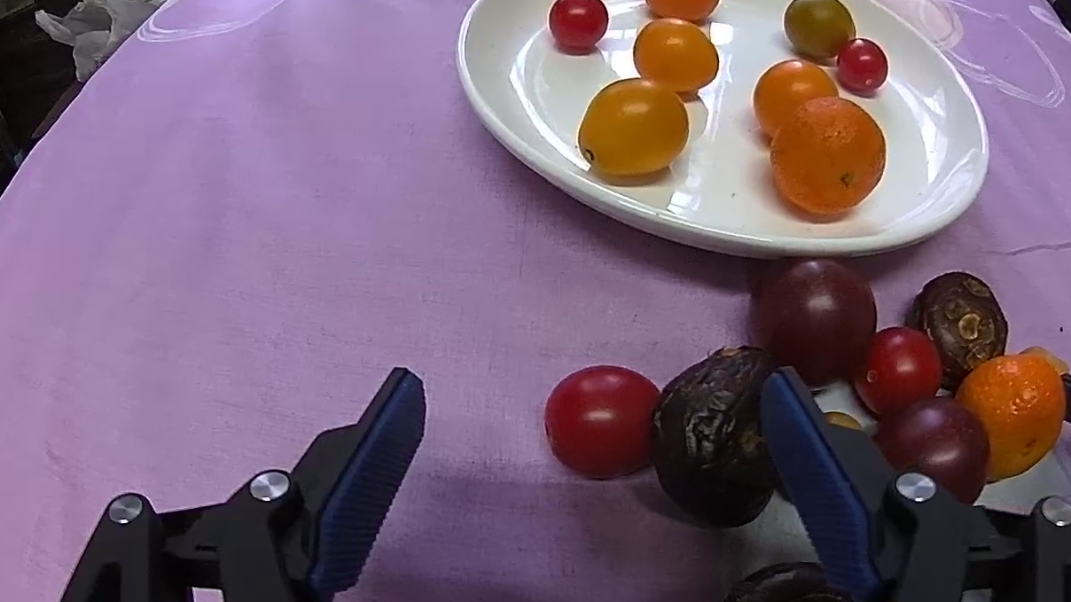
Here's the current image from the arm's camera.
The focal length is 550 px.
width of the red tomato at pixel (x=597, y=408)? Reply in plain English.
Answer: Around 0.028 m across.
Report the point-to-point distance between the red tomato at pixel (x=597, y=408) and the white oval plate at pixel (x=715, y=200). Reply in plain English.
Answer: I'd say 0.103 m.
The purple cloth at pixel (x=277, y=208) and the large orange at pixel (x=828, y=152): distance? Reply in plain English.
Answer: roughly 0.212 m
